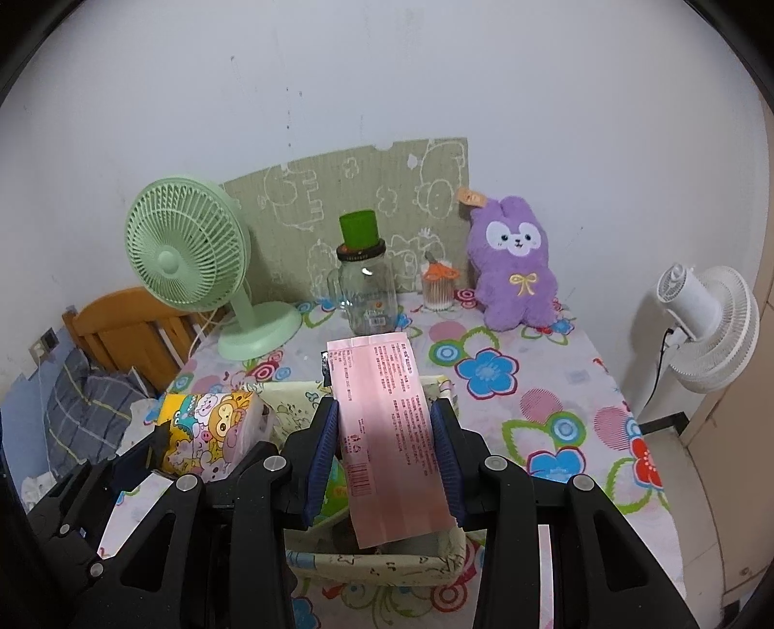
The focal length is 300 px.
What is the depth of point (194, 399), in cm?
13.3
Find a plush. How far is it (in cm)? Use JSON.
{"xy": [506, 241], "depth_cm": 40.7}
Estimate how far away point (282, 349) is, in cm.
47.6
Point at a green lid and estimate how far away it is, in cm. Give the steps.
Position in the image: (358, 226)
Edges: (342, 234), (377, 226)
Size in the image = √((377 − 342)² + (234 − 226)²) = 36 px
Real size ≈ 4.8 cm
Depth = focal length × real size / size in the image = 300 × 4.8 / 36 = 40.0 cm
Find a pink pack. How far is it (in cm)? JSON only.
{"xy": [385, 433], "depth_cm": 11.3}
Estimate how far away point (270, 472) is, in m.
0.071
